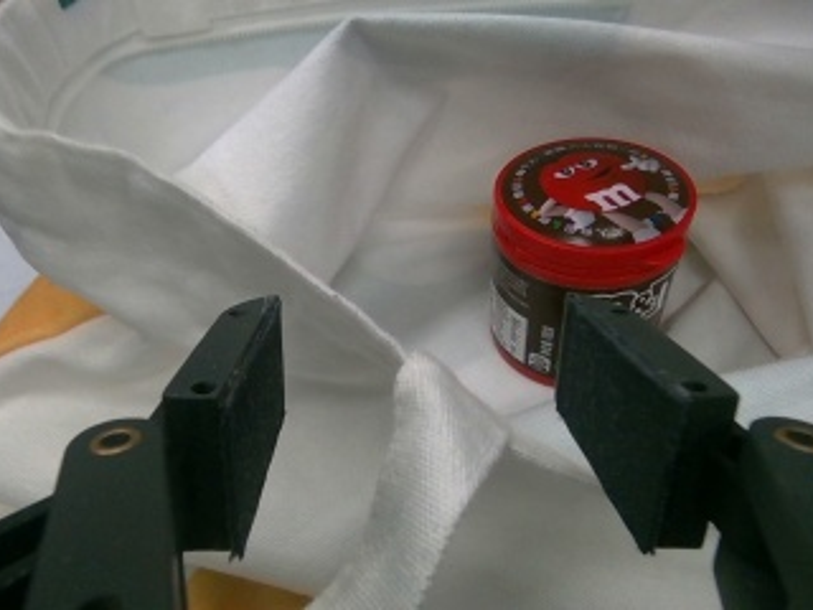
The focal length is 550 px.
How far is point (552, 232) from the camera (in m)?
0.172
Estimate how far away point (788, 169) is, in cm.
20.3
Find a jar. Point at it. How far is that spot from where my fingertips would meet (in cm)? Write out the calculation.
Where the fingertips would meet: pixel (413, 341), depth ≈ 11.4 cm
Jar: pixel (590, 255), depth ≈ 16.7 cm
Forward = object depth - fingertip depth = 16.7 - 11.4 = 5.3 cm
Right of the fingertips ≈ 5.9 cm
Down from the fingertips ≈ -2.3 cm
Straight-line distance = sqrt(forward^2 + right^2 + down^2) = sqrt(5.3^2 + 5.9^2 + (-2.3)^2) = 8.3 cm
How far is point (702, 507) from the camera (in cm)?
7.1
